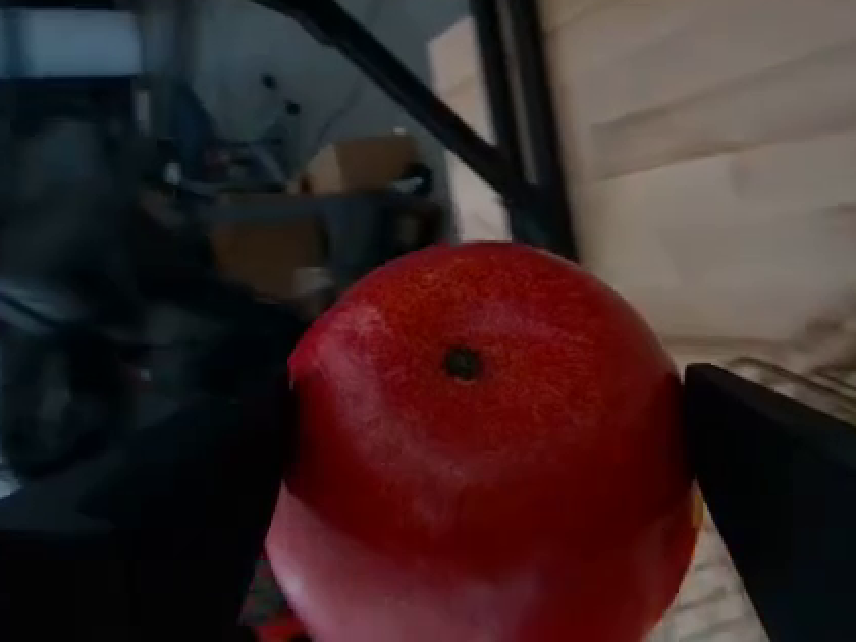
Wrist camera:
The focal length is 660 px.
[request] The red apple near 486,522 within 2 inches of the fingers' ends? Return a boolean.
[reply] true
